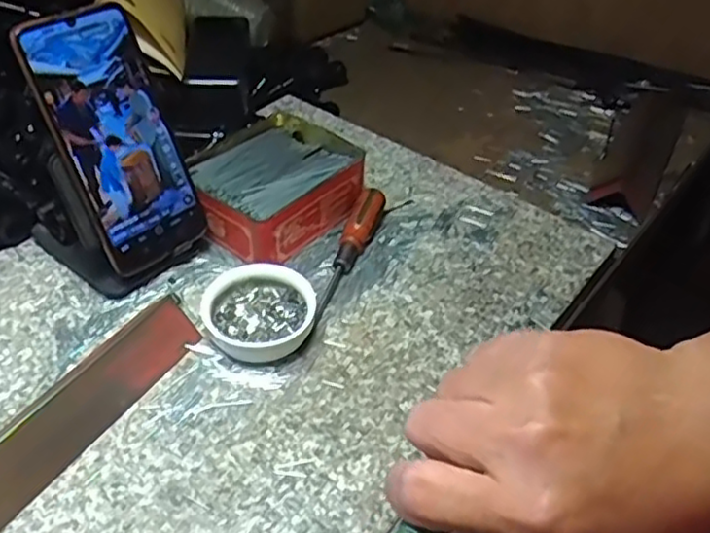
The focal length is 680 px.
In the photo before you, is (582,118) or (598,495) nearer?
(598,495)

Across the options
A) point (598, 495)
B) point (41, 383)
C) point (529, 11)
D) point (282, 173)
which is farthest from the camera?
point (529, 11)

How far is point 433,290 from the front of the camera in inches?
19.55

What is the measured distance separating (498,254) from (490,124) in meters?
0.24

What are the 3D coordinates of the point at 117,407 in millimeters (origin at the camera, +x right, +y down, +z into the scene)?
(-142, 84, 407)

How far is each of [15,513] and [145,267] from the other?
0.18 meters

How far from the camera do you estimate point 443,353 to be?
45.2cm

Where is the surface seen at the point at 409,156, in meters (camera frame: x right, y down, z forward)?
(0.050, -0.101, 0.627)

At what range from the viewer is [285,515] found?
364 millimetres

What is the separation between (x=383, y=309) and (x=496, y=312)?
8.0 centimetres

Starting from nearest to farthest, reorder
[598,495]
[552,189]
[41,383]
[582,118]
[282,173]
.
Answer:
1. [598,495]
2. [41,383]
3. [282,173]
4. [552,189]
5. [582,118]

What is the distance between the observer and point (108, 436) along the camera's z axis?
0.40 meters

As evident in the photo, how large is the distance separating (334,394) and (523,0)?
0.66 meters

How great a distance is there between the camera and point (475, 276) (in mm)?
511

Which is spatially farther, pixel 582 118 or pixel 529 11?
pixel 529 11

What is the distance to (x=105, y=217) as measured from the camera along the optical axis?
1.480 feet

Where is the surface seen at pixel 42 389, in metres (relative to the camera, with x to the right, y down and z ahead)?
(-0.194, 0.076, 0.420)

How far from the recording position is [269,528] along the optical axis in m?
0.36

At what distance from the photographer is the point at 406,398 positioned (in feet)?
1.39

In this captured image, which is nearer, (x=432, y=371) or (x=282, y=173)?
(x=432, y=371)

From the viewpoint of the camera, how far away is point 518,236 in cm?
54.8

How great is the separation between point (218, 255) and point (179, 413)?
144 millimetres

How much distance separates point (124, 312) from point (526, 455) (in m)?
0.33
